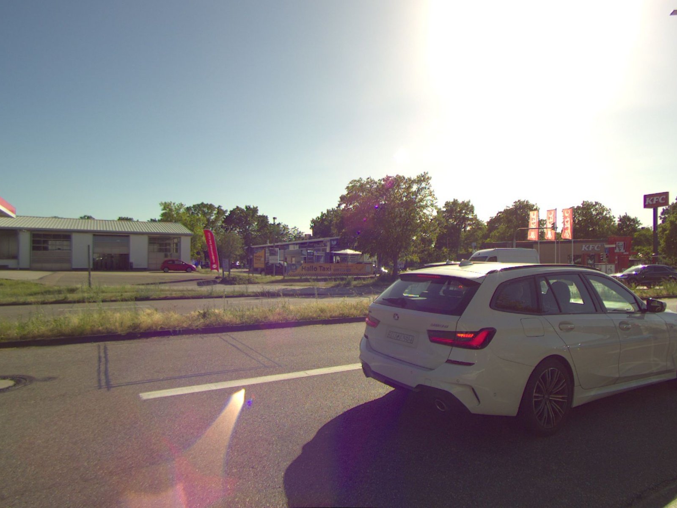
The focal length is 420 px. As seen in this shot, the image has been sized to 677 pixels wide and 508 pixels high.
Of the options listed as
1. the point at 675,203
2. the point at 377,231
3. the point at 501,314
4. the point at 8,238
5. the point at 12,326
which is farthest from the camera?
the point at 675,203

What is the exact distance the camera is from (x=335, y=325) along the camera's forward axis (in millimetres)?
9025

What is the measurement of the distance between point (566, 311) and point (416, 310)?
60.2 inches

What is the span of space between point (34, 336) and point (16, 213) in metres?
58.2

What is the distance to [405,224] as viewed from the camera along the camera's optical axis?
3190 centimetres

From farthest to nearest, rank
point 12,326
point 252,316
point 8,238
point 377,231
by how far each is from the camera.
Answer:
point 8,238, point 377,231, point 252,316, point 12,326

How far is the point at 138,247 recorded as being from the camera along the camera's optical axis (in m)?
52.0

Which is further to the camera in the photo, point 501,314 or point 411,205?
point 411,205

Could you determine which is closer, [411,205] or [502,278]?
[502,278]

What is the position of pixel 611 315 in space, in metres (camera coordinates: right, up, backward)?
(2.78, -0.60, -4.23)

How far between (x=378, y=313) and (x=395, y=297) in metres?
0.28

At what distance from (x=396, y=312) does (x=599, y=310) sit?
214 centimetres

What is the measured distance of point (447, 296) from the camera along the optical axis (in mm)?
3558

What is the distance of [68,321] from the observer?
7488 mm

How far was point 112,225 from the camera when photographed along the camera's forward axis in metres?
52.4

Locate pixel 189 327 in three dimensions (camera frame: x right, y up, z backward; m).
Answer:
(-2.91, -1.38, -8.11)

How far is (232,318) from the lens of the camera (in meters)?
8.84

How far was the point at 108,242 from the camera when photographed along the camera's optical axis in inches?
1995

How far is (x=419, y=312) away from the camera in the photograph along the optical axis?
141 inches

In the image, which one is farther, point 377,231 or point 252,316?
point 377,231

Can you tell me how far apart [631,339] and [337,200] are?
28.2 meters

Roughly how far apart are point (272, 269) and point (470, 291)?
3242 cm

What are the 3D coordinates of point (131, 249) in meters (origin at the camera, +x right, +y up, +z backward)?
(-25.68, 0.53, -51.67)
